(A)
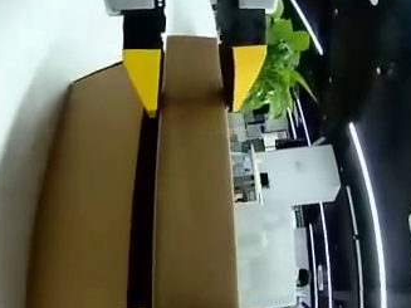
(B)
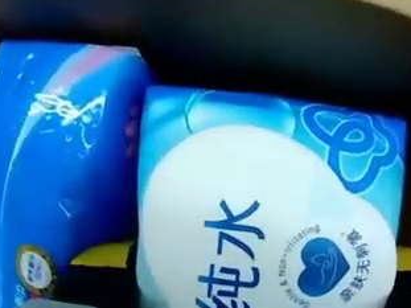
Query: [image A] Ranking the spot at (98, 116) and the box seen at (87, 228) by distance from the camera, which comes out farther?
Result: The spot at (98, 116), it's more distant.
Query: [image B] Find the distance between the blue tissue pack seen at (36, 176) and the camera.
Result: The camera is 87 millimetres from the blue tissue pack seen at (36, 176).
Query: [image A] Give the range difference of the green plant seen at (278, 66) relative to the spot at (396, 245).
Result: My estimate is -2089 millimetres.
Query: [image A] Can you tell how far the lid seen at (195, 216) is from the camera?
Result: Roughly 124 millimetres.
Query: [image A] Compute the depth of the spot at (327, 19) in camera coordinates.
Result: It's about 4045 millimetres away.
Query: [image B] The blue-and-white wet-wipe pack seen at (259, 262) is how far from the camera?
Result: The depth is 72 millimetres.
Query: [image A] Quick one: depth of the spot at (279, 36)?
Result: It's about 618 millimetres away.
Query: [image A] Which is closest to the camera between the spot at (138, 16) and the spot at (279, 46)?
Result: Looks like the spot at (138, 16).
